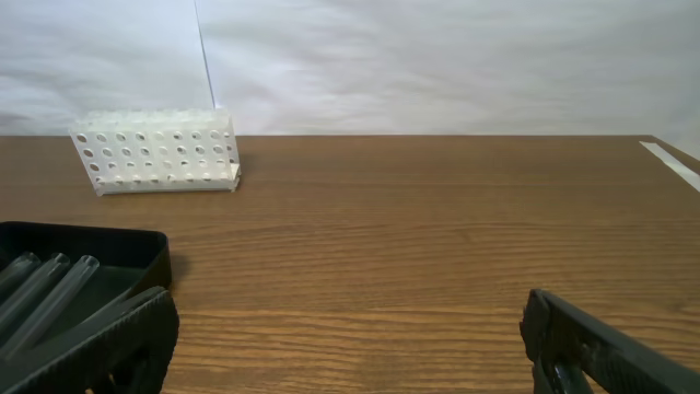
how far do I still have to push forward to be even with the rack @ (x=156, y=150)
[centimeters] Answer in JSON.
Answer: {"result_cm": 33.5}
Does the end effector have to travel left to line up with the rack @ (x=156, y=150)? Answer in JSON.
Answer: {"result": true}
